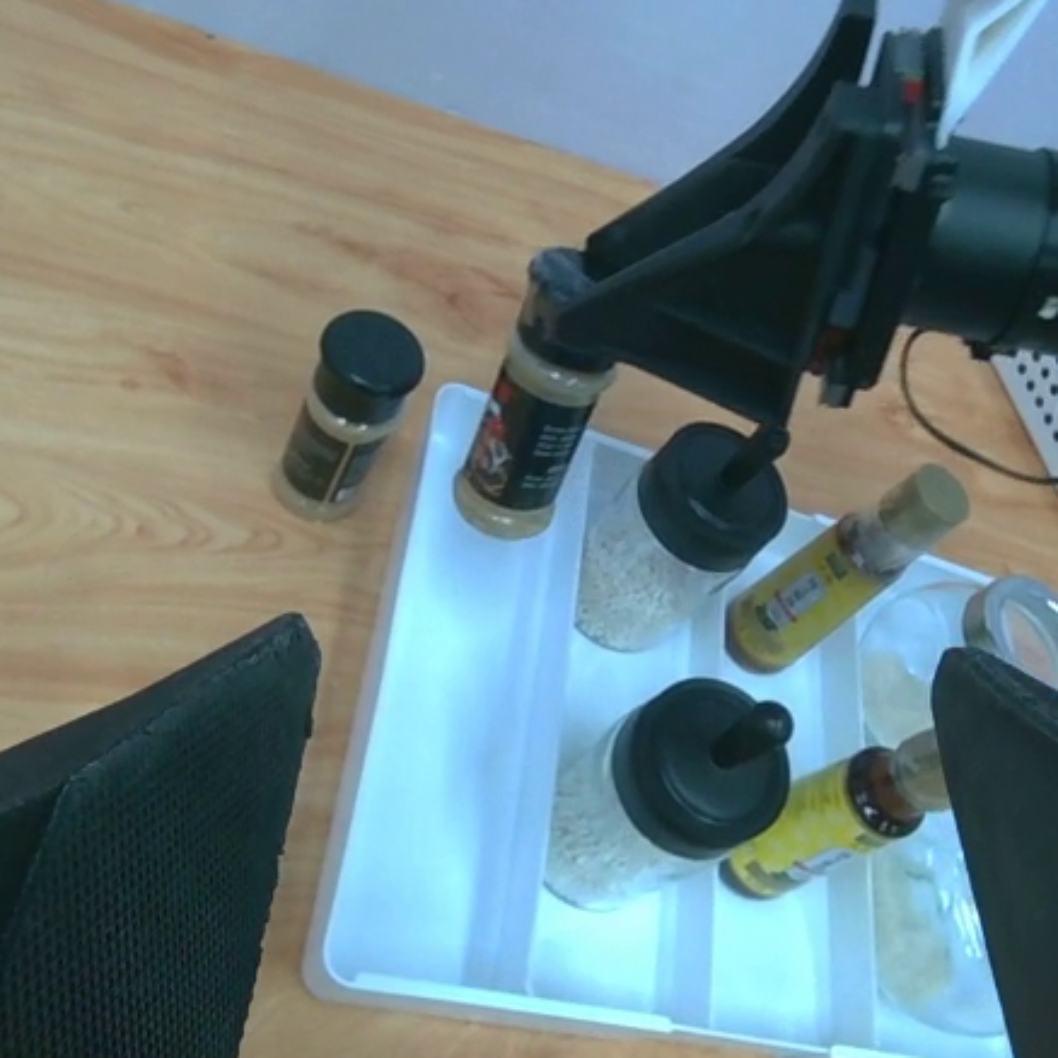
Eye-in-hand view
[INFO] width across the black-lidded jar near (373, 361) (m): 0.03
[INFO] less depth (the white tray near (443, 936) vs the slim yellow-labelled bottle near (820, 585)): white tray
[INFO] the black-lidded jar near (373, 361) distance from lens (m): 0.40
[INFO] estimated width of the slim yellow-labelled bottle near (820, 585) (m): 0.04
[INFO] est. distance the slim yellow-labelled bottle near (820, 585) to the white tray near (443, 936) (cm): 22
